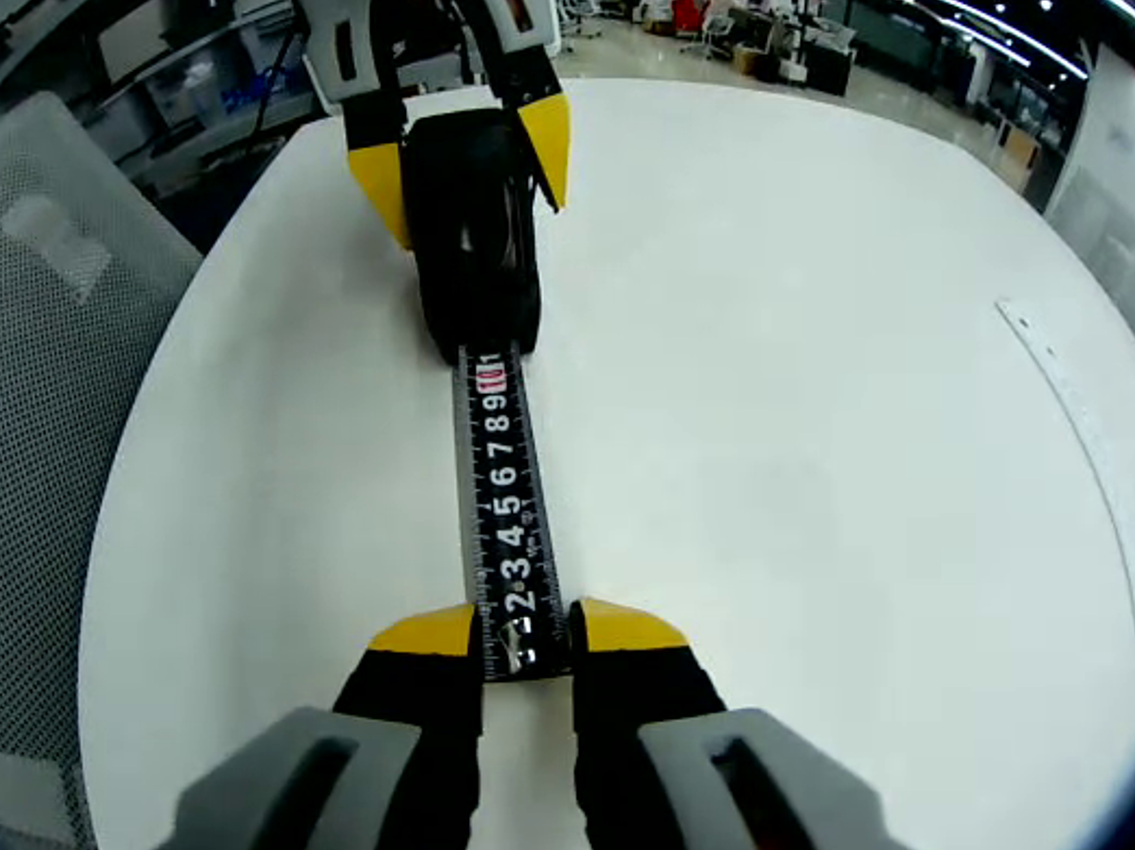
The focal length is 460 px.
How far should the jaws open to grab the tape measure?
(A) 12 mm
(B) 7 mm
(C) 23 mm
(D) 43 mm
=> (C) 23 mm
